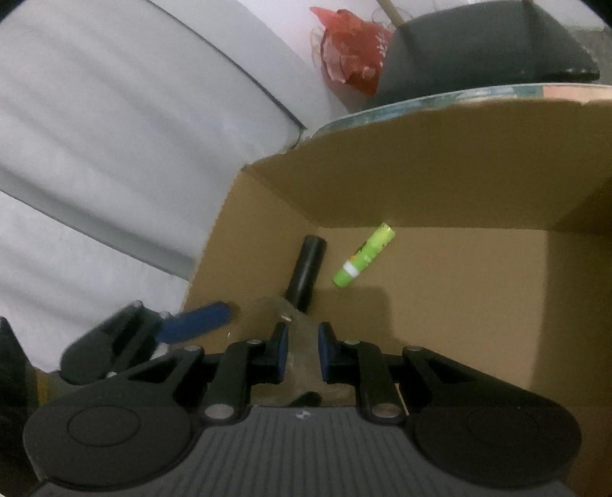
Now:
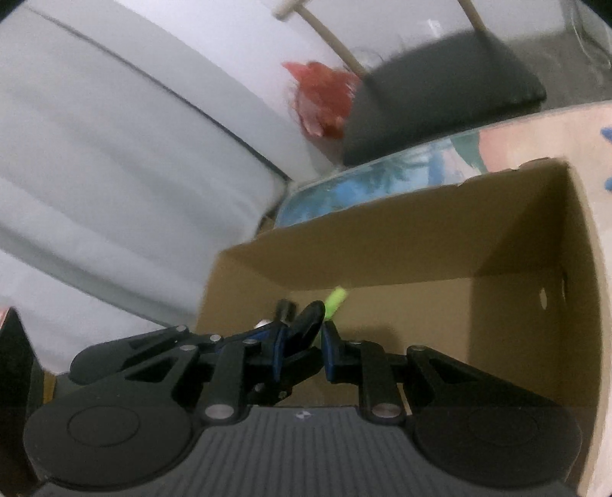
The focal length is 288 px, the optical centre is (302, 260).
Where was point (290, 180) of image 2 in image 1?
[304, 128]
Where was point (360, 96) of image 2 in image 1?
[394, 45]
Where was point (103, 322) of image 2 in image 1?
[95, 264]
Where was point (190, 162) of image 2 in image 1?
[201, 100]
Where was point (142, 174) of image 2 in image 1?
[149, 110]
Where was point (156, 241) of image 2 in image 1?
[158, 180]
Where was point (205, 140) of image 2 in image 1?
[219, 79]
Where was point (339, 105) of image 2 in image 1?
[367, 55]
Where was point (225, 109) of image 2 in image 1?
[244, 48]
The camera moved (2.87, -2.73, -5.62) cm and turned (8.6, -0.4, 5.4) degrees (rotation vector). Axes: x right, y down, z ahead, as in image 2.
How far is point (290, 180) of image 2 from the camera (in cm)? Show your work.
In image 1: (304, 128)
Lens distortion: too large to triangulate
Estimated depth ≈ 141.1 cm
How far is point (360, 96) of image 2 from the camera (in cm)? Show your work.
In image 1: (394, 45)
Lens distortion: too large to triangulate
Estimated depth ≈ 55.5 cm
